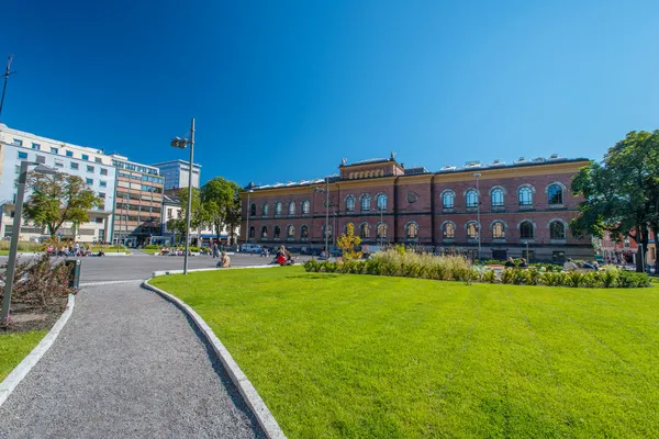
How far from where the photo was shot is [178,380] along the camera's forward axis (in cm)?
420

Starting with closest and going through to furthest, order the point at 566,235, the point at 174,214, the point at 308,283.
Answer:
the point at 308,283 → the point at 566,235 → the point at 174,214

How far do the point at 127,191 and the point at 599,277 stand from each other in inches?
3200

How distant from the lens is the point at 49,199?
122 feet

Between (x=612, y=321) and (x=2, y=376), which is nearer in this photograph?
(x=2, y=376)

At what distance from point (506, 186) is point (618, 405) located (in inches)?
1678

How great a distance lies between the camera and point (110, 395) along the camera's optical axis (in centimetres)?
379

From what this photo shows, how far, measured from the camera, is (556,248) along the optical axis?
36.4 m

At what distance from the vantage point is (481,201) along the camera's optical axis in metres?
41.6

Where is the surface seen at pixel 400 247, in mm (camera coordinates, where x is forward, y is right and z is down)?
(17453, 3995, 1580)

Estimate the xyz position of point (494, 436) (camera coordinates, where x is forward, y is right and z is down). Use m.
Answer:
(2.82, 1.51, 1.98)

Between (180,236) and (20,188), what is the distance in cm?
5986

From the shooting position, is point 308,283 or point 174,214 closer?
point 308,283

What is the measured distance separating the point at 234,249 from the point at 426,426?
57.5 m

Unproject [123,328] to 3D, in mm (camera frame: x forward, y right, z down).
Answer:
(6473, -4307, 2286)

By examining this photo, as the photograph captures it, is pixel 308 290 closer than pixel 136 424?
No

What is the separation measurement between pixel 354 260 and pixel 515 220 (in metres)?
30.5

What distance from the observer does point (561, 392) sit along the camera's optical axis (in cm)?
353

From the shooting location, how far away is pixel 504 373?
3977 mm

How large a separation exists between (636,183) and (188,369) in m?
36.1

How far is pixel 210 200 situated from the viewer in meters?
62.7

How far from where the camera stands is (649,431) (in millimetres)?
2848

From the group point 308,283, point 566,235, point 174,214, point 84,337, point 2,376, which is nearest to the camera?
point 2,376
